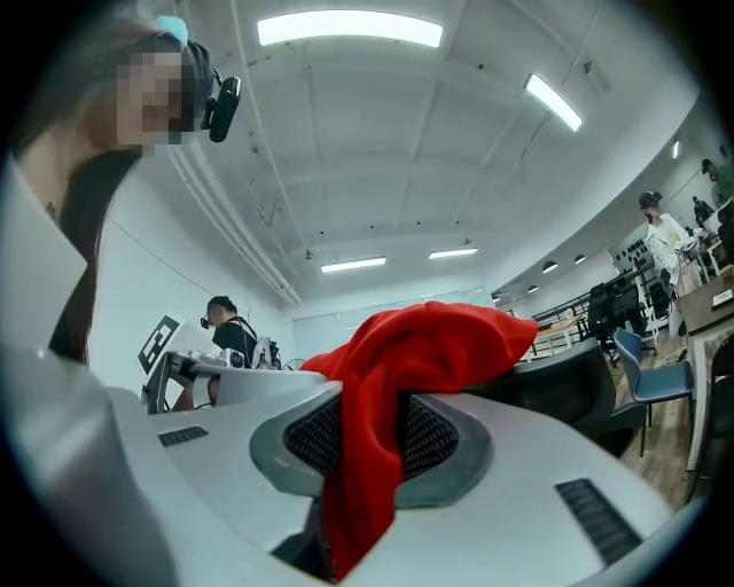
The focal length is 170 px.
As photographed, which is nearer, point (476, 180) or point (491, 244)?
point (476, 180)

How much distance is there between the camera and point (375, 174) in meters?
2.525

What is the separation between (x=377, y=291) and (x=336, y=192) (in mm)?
2559

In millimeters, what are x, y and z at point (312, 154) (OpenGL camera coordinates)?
(-815, 1991, -2025)

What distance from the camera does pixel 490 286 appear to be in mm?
4498

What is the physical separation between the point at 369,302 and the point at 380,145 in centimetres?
329.0

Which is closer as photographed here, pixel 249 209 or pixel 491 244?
pixel 249 209

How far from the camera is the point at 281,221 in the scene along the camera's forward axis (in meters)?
3.000

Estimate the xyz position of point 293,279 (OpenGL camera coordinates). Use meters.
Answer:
(-1.923, 0.338, -4.137)

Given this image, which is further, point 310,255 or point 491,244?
point 491,244

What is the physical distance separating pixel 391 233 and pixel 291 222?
2152mm

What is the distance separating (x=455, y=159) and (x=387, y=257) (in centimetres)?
266.3

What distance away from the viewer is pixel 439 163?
2396mm

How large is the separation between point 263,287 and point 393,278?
3.173 m

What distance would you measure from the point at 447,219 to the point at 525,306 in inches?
234.28

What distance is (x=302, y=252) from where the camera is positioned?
359.8 cm

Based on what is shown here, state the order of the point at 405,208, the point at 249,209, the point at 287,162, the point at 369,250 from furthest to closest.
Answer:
the point at 369,250
the point at 405,208
the point at 249,209
the point at 287,162

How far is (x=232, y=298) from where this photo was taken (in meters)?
2.201

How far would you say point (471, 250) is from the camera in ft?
11.251

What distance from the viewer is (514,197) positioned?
120.87 inches

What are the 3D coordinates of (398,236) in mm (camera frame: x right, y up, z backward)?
(655, 1252, -3734)

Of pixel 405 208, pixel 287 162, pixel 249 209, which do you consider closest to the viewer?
pixel 287 162

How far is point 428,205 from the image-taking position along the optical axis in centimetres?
327.0
